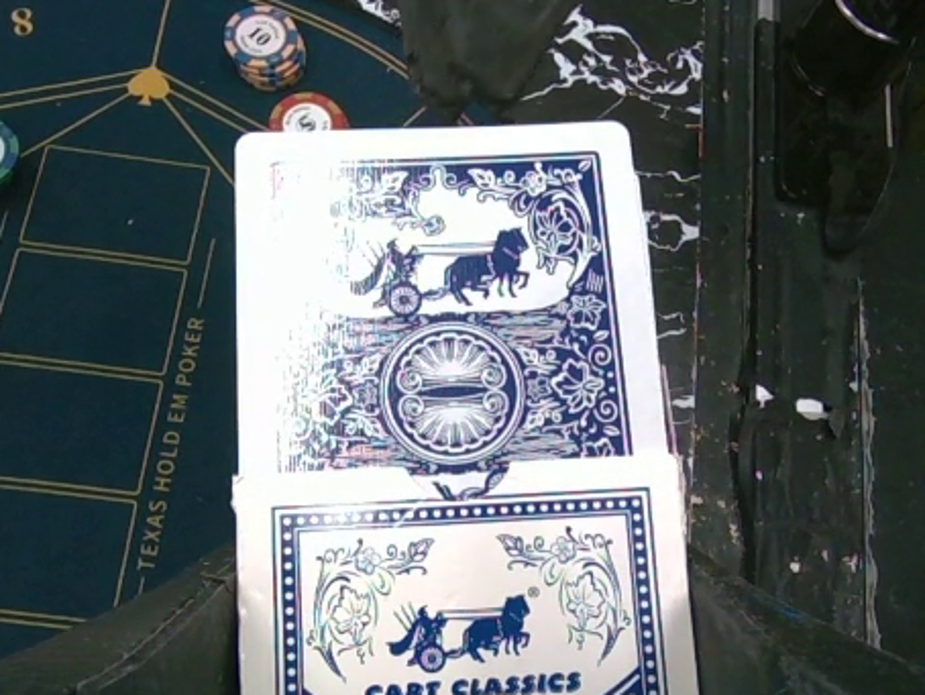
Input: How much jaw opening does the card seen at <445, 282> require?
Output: 6.3 centimeters.
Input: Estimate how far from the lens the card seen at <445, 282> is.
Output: 12.3 centimeters.
